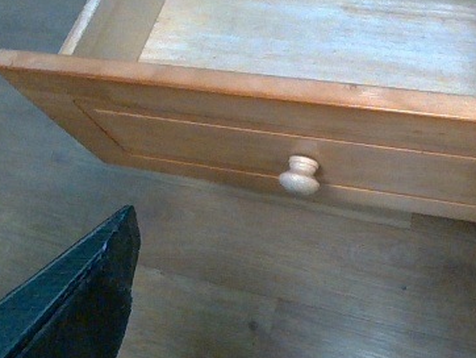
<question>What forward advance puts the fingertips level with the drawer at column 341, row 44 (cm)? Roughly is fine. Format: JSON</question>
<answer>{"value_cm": 29}</answer>
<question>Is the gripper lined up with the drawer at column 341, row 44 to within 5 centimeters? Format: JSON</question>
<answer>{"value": false}</answer>
